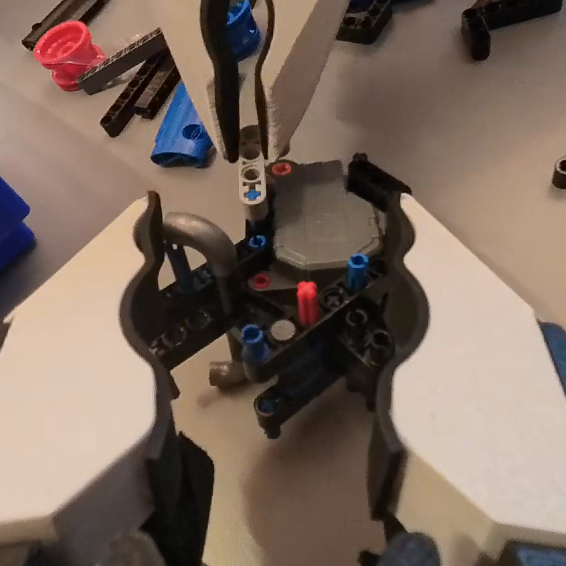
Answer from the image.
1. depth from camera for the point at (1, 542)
2.4 inches
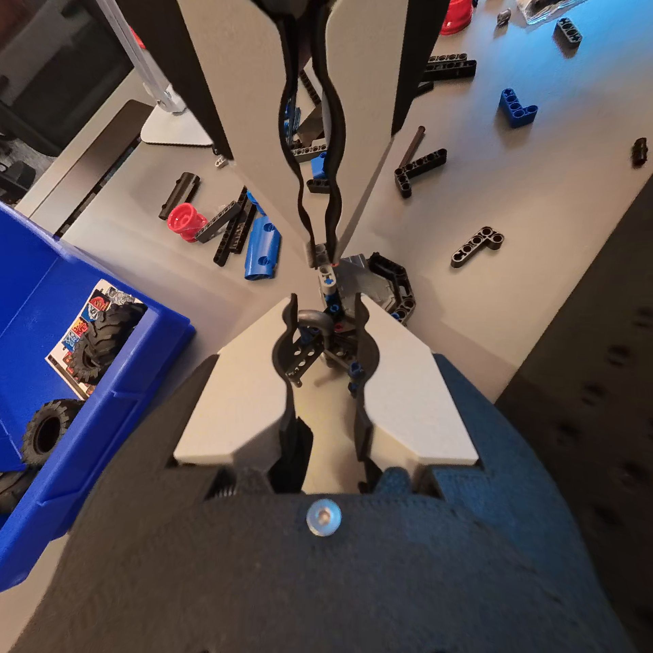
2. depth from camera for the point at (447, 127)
8.5 inches
